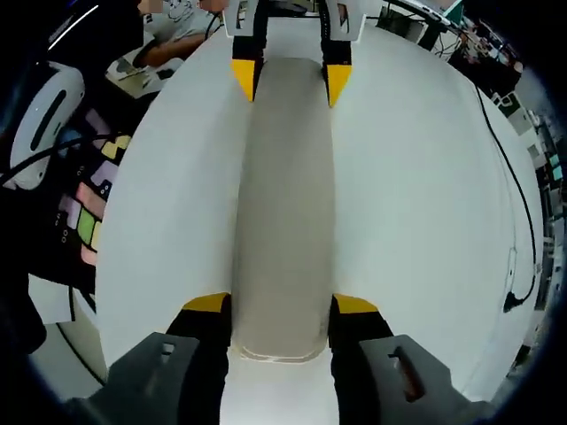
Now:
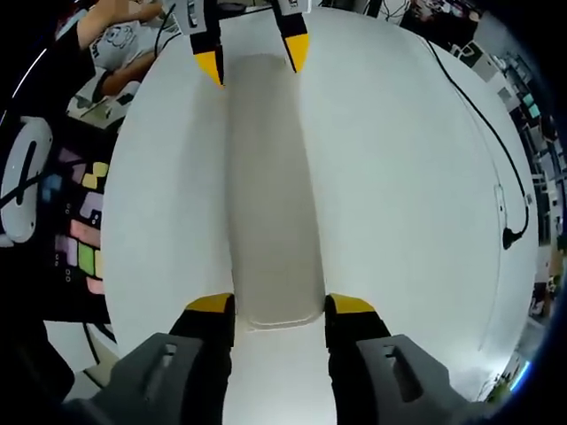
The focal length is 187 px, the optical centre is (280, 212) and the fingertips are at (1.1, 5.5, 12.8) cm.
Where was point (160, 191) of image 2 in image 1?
[175, 179]
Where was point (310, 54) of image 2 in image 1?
[350, 83]
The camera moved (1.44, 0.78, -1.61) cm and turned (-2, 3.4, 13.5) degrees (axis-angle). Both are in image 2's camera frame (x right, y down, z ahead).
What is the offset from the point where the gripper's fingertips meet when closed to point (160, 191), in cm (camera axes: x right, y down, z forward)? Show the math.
Match in image 1: (175, 179)
Lens distortion: too large to triangulate
Depth ≈ 15.2 cm
Right of the camera ≈ -11.5 cm
Down from the camera ≈ -2.0 cm
From the fingertips = (right, down, depth) - fingertips = (-11.5, -2.0, 15.2) - (1.1, 5.5, 12.8) = (-12.6, -7.5, 2.4) cm
Is that point where the fingertips would close? no
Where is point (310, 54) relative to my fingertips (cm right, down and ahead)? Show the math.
Match in image 1: (350, 83)
Lens distortion: too large to triangulate
Depth ≈ 17.7 cm
Right of the camera ≈ 3.9 cm
Down from the camera ≈ -20.7 cm
From the fingertips = (right, down, depth) - fingertips = (3.9, -20.7, 17.7) - (1.1, 5.5, 12.8) = (2.8, -26.2, 4.9) cm
Is that point where the fingertips would close? no
